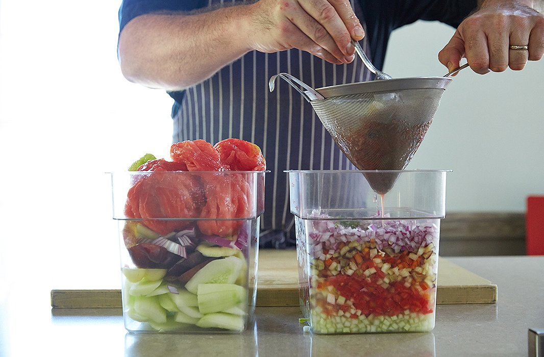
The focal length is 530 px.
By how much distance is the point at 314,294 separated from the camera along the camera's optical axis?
0.63m

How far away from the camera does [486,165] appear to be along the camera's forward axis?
251 cm

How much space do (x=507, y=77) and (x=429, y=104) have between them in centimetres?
198

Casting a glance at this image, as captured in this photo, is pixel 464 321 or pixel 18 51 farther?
pixel 18 51

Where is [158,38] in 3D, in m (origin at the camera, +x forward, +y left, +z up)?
(1.23, 0.26, 0.32)

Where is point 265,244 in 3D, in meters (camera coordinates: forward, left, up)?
(1.25, 0.01, -0.15)

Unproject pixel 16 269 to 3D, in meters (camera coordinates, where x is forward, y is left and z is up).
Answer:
(2.51, 1.20, -0.42)

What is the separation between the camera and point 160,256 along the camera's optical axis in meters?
0.60

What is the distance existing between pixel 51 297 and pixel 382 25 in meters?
1.07

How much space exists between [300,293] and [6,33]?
228 centimetres

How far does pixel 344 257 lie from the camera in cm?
62

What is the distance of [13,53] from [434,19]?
191 centimetres

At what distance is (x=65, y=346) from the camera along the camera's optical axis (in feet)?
2.07

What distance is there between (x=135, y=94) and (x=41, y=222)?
2.43ft

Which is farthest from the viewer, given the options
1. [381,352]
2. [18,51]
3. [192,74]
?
[18,51]

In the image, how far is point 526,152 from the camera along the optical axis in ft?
8.25

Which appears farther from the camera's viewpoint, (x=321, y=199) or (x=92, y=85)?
(x=92, y=85)

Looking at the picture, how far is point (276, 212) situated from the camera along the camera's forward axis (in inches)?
52.4

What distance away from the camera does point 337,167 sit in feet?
4.50

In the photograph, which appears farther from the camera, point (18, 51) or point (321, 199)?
point (18, 51)

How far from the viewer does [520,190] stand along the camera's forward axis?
254 centimetres

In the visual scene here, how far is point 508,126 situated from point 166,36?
6.11ft

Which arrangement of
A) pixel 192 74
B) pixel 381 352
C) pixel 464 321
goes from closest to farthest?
pixel 381 352
pixel 464 321
pixel 192 74
